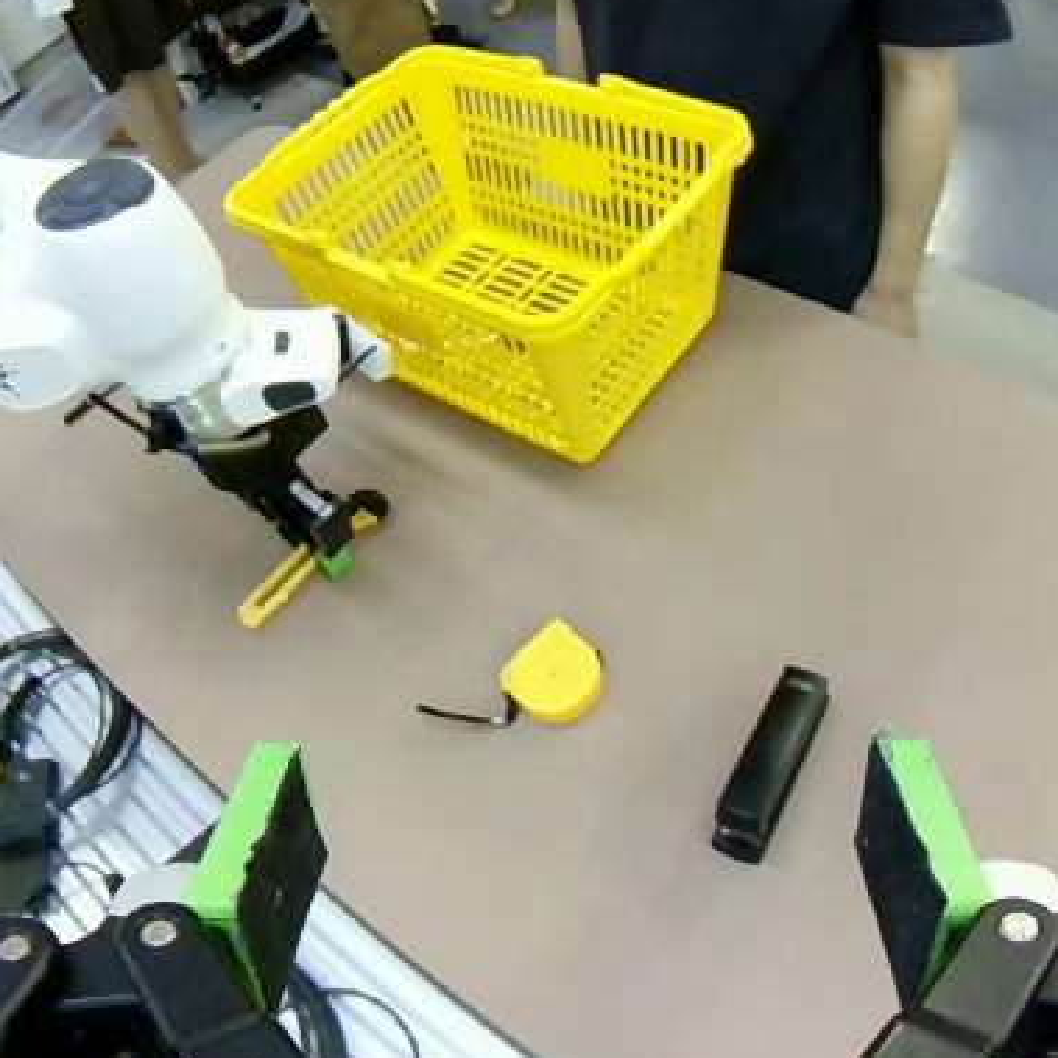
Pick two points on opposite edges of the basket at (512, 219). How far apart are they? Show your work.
Actual span ≈ 27.6 cm
Edges: (412, 383), (551, 76)
Span in pixels = √((551 − 412)² + (383 − 76)²) = 337 px
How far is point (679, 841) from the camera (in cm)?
58.0
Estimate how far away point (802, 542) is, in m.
0.70
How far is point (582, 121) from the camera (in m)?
0.80
